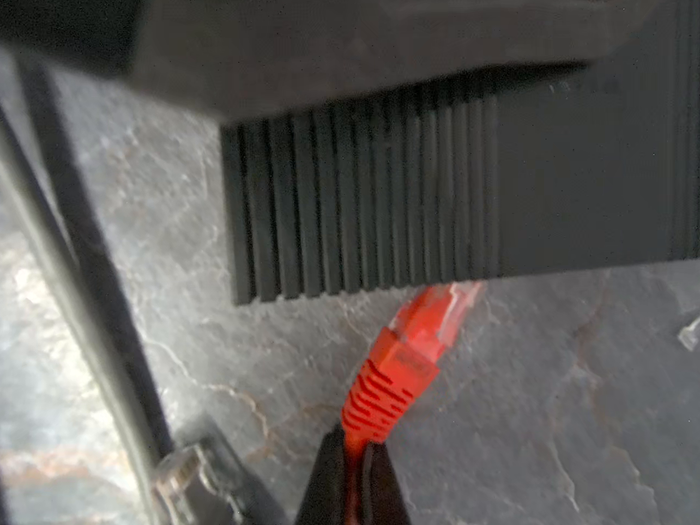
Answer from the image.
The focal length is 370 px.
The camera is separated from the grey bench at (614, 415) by 0.112 m.
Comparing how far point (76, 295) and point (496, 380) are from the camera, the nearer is point (76, 295).
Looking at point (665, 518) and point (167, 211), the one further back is point (665, 518).
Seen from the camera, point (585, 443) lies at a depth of 0.111 m.
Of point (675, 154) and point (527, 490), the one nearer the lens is point (675, 154).
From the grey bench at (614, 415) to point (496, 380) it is 0.040 m.
